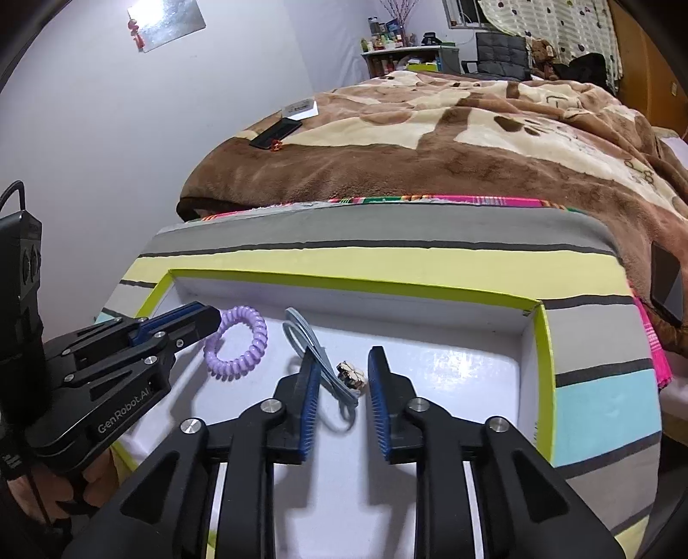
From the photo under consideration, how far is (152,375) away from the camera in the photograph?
0.299ft

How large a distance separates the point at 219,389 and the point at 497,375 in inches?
6.55

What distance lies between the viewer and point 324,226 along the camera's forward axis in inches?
8.90

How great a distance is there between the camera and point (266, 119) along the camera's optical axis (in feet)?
2.387

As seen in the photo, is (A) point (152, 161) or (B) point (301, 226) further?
(A) point (152, 161)

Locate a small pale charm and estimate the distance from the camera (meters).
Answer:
[343,375], 0.127 meters

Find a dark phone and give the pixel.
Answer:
(665,289)

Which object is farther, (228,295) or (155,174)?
(155,174)

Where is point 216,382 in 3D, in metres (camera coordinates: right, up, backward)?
(-0.084, -0.062, -0.154)

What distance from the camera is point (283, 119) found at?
696 mm

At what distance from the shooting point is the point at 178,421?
0.139 metres

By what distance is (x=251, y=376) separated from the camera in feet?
0.497

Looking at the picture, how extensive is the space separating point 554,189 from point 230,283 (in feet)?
1.474

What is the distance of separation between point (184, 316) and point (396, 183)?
0.323 metres

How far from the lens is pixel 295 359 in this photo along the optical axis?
0.500 feet

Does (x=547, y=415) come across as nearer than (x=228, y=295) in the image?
Yes

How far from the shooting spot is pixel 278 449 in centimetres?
6.4

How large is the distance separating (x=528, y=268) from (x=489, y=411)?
0.340 feet

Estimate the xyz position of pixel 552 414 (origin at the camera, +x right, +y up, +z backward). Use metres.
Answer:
(0.083, -0.050, -0.070)
